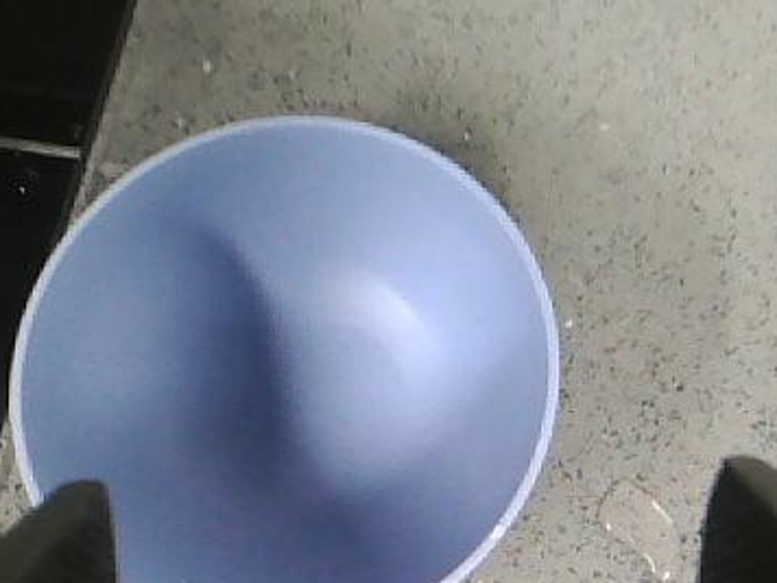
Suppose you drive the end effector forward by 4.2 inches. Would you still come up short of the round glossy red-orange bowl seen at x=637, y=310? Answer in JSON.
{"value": null}
